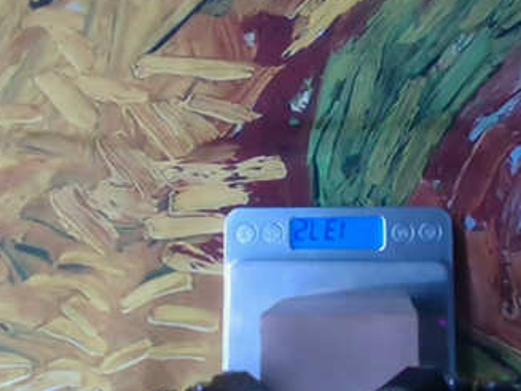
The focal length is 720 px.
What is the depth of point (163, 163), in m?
0.342
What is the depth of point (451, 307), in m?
0.318
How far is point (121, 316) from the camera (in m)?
0.338
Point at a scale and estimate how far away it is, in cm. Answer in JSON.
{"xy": [367, 257], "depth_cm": 32.2}
